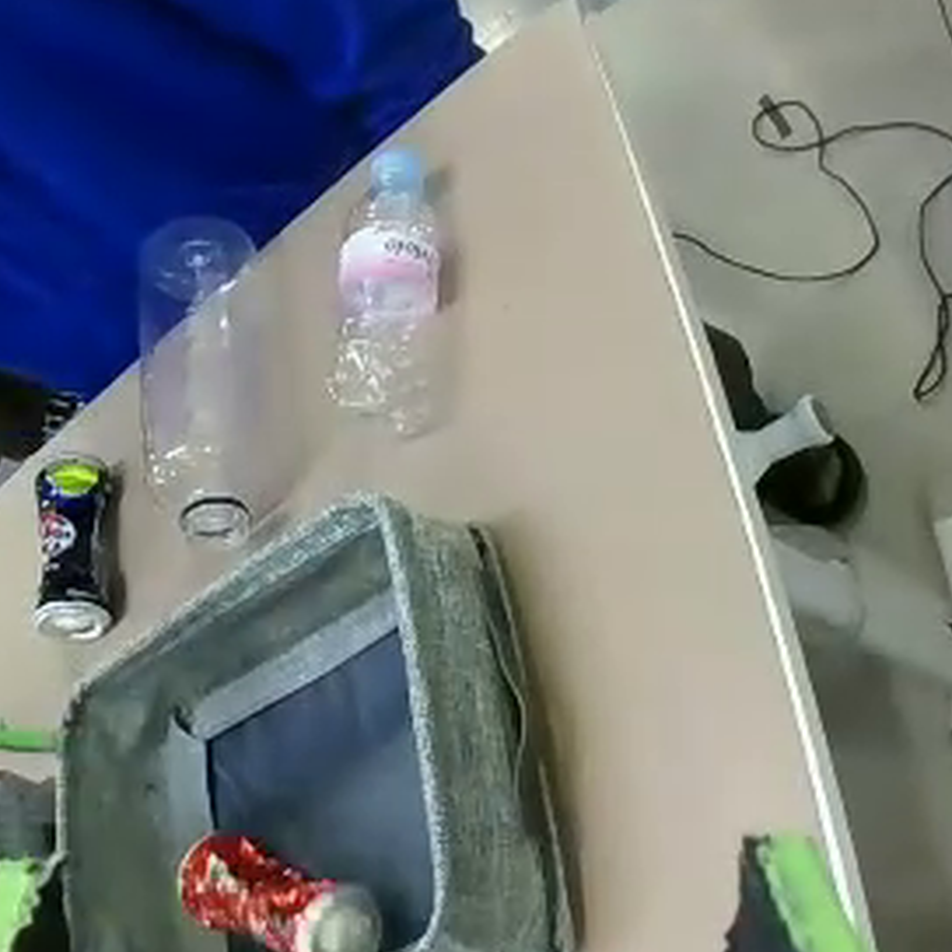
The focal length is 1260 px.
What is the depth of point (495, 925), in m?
0.494
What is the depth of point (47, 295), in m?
0.870
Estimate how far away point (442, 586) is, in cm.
55.9
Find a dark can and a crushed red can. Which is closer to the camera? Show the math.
Dark can: at (78, 484), depth ≈ 89.4 cm
Crushed red can: at (243, 890), depth ≈ 61.8 cm
Compare the depths: 61.8 < 89.4
Answer: crushed red can
